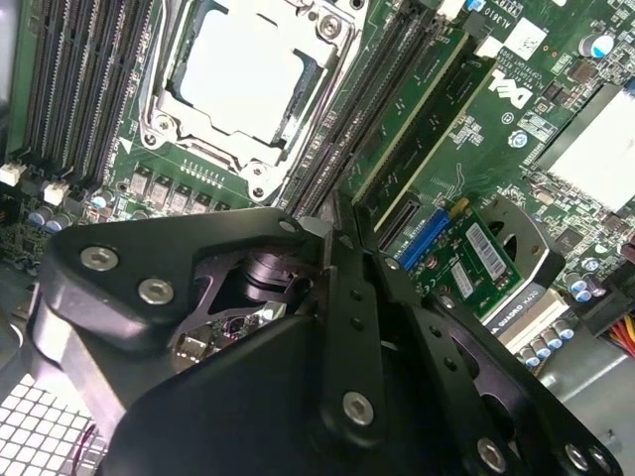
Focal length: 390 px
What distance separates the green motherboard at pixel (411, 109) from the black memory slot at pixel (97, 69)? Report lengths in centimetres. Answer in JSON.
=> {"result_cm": 13.4}
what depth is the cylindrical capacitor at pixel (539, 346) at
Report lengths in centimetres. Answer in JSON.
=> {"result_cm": 23.8}
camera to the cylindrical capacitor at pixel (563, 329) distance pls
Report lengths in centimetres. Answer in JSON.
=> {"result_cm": 22.8}
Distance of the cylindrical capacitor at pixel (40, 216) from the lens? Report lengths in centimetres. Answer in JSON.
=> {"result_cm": 20.0}
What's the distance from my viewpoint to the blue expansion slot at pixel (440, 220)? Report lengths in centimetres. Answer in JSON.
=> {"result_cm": 19.4}
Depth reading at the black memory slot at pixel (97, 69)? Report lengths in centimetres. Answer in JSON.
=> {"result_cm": 16.7}
